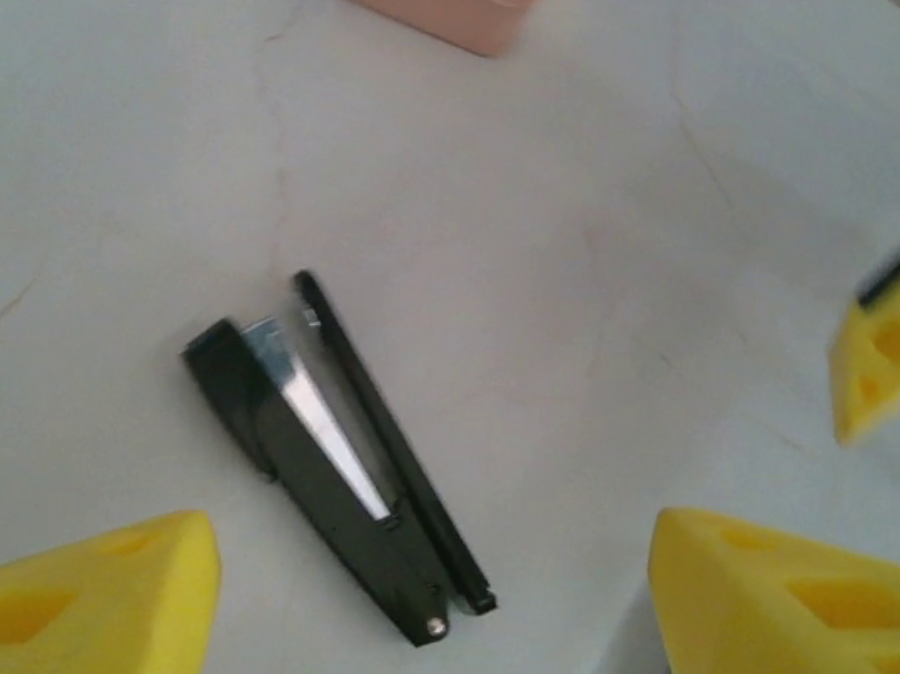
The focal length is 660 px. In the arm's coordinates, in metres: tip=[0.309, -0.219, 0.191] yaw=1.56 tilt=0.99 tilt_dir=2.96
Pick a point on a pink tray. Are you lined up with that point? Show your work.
Pink tray: at (476, 15)
Where the gripper would land if lowered straight down: (321, 624)
Error right in the image: about 0.063 m
Error up in the image: about 0.314 m
Image right, in the arm's axes = (cos(yaw), sin(yaw)) = (cos(1.56), sin(1.56)) = (0.011, 1.000)
Image up, in the arm's axes = (-sin(yaw), cos(yaw)) = (-1.000, 0.011)
Move = error right * image right + error up * image up = 0.063 * (0.011, 1.000) + 0.314 * (-1.000, 0.011) = (-0.313, 0.066) m
Goal = tip + move = (0.309, -0.219) + (-0.313, 0.066) = (-0.004, -0.153) m
Length of the move = sqrt((-0.313)^2 + 0.066^2) = 0.320 m
Lined up (within 0.02 m)? 0.320 >= 0.02, so no
